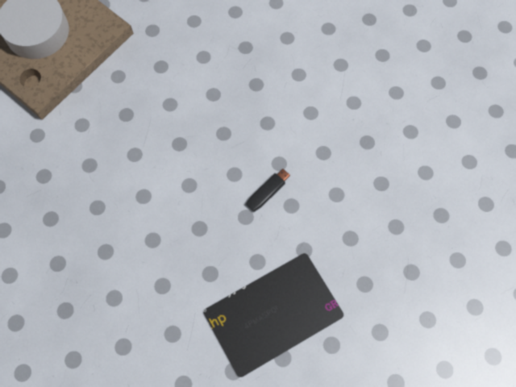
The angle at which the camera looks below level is 70°.
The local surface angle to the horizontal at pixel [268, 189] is 1°.
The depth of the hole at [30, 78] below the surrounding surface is 0.011 meters.
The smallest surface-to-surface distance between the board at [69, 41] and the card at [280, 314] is 0.198 meters.
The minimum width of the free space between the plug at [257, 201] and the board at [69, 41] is 0.167 meters.
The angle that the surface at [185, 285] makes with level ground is 0°.
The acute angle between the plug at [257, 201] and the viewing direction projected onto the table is 45°.
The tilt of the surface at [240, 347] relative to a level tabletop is 0°.
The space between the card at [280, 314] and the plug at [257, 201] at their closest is 0.044 meters.
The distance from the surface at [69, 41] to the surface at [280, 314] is 0.272 meters.
